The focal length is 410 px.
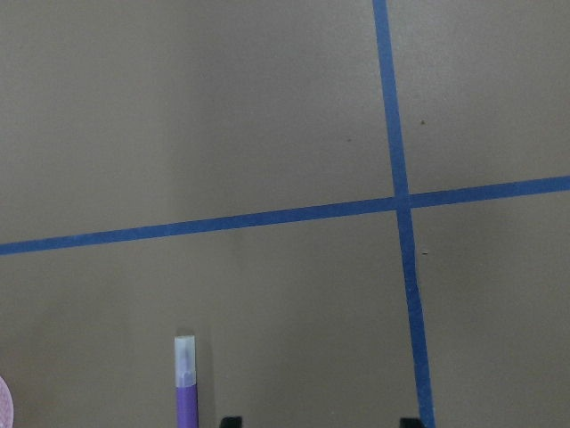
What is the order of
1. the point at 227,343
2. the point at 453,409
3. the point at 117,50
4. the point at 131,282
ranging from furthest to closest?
the point at 117,50, the point at 131,282, the point at 227,343, the point at 453,409

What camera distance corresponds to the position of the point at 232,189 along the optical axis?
1.078 ft

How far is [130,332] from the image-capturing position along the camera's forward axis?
334 mm

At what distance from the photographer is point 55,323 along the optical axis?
1.143 feet

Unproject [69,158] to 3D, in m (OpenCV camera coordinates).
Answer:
(-0.189, -0.048, 0.361)

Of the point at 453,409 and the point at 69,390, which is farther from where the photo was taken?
the point at 69,390

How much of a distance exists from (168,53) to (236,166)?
0.389 feet

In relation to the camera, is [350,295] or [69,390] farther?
[69,390]

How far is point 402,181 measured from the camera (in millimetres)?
303

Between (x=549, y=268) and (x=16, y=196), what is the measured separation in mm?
434

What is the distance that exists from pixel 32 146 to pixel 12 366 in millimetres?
193

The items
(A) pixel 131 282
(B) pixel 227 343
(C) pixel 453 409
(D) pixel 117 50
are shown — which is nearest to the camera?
(C) pixel 453 409

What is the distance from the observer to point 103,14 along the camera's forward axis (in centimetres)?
36.9

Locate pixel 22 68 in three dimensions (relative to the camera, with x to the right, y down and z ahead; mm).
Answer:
(-244, -134, 381)

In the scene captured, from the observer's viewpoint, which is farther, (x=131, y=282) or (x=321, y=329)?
(x=131, y=282)

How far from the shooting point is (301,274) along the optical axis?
0.311 m

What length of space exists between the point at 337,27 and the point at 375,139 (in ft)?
0.315

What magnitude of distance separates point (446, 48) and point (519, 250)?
155 mm

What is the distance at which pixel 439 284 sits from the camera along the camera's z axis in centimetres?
29.1

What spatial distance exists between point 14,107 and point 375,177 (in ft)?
1.092

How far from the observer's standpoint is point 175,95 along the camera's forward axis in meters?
0.346

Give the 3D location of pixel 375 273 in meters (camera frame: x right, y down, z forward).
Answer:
(0.066, 0.044, 0.300)

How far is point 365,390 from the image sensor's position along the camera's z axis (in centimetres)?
29.4
